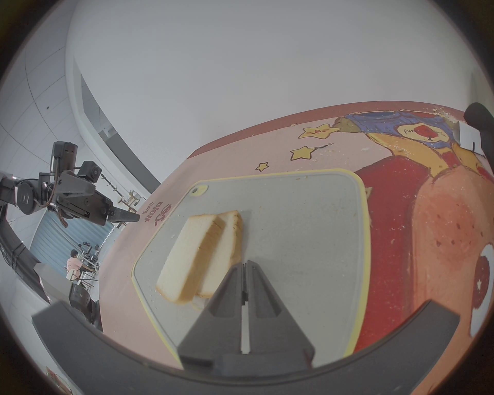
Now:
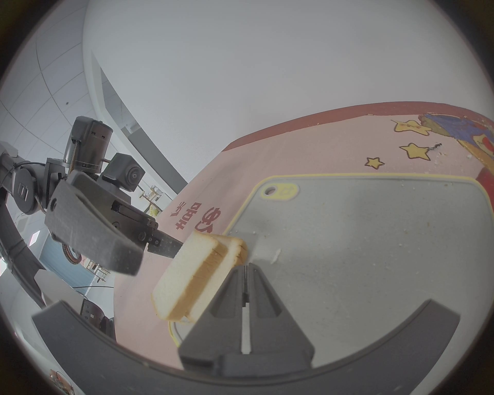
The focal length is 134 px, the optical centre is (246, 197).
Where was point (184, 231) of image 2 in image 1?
[149, 222]
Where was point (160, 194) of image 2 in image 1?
[139, 199]
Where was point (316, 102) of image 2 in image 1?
[257, 115]
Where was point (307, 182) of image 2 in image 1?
[216, 184]
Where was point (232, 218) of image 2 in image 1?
[175, 209]
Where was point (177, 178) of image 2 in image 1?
[155, 181]
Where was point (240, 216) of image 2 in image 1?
[178, 207]
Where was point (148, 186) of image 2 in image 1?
[127, 191]
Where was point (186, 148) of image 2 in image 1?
[159, 154]
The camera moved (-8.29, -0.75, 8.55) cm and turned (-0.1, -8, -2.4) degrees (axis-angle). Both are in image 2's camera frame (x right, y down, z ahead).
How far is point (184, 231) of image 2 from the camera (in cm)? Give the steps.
Same point in image 1: (149, 222)
Lens distortion: too large to triangulate
Depth ≈ 19.7 cm
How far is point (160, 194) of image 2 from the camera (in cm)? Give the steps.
Same point in image 1: (139, 199)
Lens distortion: too large to triangulate
Depth ≈ 269.0 cm
